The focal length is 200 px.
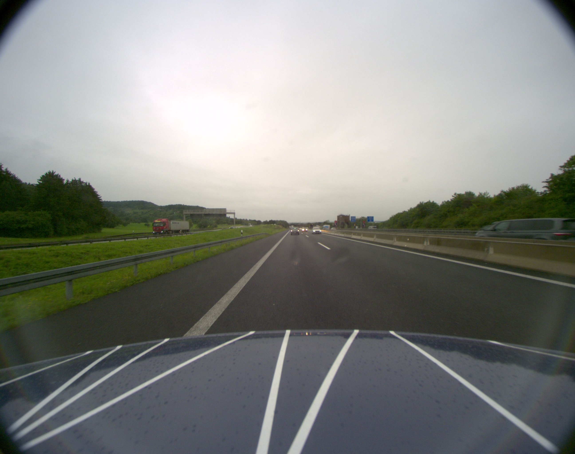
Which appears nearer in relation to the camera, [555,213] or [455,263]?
[455,263]

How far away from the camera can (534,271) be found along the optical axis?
6.13 m

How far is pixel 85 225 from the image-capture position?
216 ft

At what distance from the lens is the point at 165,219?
48.5 metres

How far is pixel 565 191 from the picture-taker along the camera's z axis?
120 ft

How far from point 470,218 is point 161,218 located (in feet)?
260

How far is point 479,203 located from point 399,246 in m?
63.9

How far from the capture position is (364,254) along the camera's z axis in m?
11.3

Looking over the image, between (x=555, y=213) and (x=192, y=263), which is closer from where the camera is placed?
(x=192, y=263)

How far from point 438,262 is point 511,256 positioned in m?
2.12

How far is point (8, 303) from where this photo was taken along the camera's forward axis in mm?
3629

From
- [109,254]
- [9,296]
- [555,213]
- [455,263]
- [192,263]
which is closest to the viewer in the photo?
[9,296]

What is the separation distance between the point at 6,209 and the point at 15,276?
7111cm

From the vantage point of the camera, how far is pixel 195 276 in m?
7.23

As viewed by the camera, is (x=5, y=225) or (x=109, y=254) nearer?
(x=109, y=254)

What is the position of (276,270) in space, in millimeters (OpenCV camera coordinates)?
(-466, 1602, 7813)

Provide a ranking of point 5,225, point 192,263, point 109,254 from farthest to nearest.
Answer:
point 5,225
point 109,254
point 192,263

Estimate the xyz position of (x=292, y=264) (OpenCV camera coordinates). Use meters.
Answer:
(0.16, 1.56, 8.87)

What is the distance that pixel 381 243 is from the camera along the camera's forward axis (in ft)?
54.8

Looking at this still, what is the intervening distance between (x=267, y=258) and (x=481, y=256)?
9277mm

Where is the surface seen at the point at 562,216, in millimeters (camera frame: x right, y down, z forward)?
(46252, -2074, 34134)

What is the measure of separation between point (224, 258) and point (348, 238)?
1769 cm

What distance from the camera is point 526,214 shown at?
40.0m
